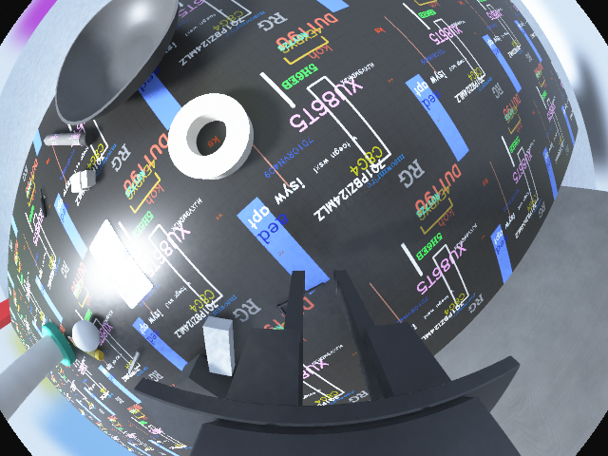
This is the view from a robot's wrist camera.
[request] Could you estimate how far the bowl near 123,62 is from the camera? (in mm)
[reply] 125 mm
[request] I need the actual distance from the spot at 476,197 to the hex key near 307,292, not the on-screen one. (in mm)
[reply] 196 mm
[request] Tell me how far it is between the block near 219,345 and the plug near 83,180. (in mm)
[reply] 212 mm
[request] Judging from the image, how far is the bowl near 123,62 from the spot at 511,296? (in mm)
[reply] 723 mm
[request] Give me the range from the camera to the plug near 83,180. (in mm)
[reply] 136 mm
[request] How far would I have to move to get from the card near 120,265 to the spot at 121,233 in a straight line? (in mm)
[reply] 35 mm
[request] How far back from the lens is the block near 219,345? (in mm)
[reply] 171 mm
